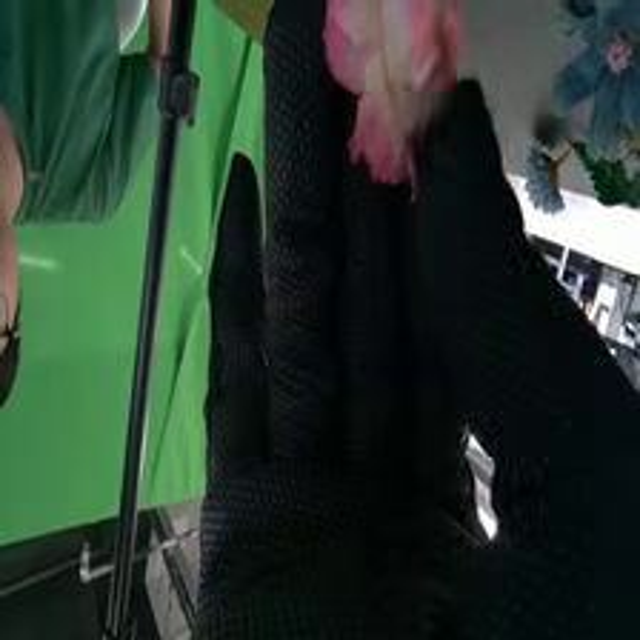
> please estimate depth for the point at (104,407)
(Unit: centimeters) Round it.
104 centimeters
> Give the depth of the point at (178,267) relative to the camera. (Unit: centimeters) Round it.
116 centimeters
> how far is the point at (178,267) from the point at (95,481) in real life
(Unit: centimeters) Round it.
48 centimeters
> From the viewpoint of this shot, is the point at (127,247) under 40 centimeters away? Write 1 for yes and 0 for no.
0
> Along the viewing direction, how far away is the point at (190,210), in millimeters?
1134 millimeters
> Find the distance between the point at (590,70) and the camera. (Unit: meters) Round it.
0.12 meters
